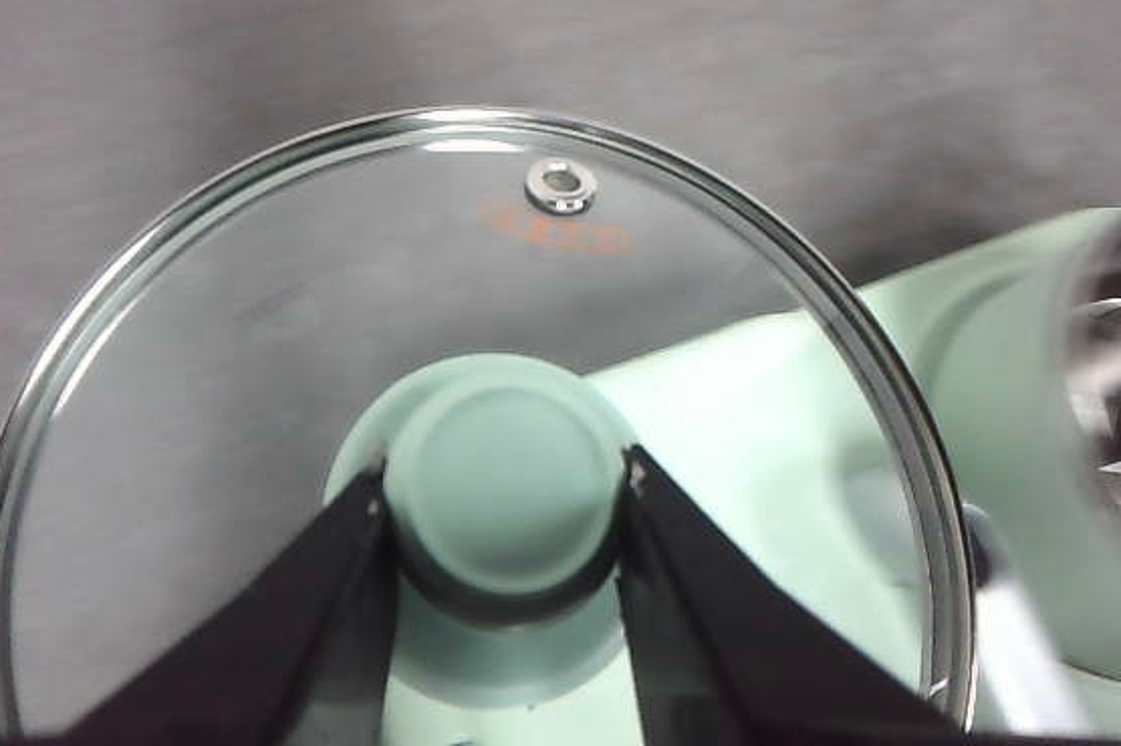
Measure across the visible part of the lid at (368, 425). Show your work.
True size ≈ 15.7 cm
Edges: (7, 425), (928, 425)
Apparent size = 928 - 7 = 921 px
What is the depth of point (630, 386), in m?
0.305
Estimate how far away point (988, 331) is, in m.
0.315
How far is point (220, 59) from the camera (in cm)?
43.5
